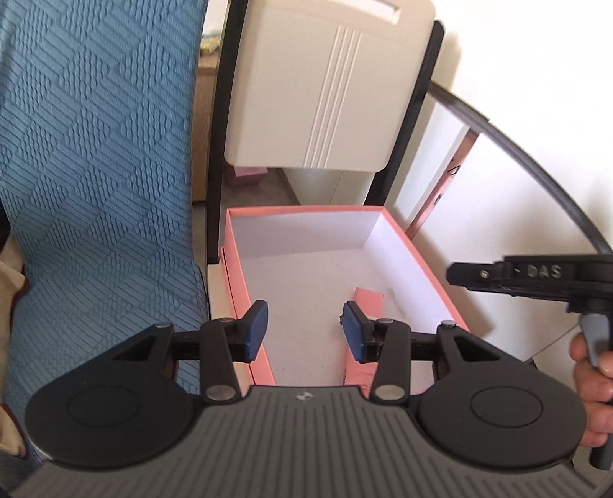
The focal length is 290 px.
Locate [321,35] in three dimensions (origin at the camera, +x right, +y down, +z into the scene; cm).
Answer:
(2.4, -30.6, 34.8)

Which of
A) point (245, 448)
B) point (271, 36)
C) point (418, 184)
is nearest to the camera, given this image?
point (245, 448)

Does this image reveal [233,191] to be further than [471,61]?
Yes

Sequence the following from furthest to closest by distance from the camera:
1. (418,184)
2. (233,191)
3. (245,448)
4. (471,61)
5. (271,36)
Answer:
(233,191) → (418,184) → (471,61) → (271,36) → (245,448)

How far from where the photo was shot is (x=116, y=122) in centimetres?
32.8

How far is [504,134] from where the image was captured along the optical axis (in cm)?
39.9

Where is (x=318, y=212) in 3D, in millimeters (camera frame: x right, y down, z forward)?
(24, -54, 524)

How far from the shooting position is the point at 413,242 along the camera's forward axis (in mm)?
636

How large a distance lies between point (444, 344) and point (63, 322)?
511 mm

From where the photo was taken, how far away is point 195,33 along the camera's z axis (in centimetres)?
27.9

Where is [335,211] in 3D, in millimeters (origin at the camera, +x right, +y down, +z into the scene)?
(56, -56, 538)

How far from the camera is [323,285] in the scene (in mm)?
536

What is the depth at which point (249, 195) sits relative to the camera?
129.1 centimetres

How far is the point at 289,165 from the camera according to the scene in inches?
19.20

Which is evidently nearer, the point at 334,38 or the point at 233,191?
the point at 334,38

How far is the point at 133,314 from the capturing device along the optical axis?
0.39 m

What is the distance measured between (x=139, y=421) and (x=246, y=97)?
1.407 ft

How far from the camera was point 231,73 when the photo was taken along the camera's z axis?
0.35 meters

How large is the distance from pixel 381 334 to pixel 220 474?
0.247ft

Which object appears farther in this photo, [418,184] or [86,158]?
[418,184]

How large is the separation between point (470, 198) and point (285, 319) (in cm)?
41.3

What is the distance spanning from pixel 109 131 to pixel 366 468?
0.47 m

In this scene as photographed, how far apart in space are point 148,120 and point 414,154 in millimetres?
518
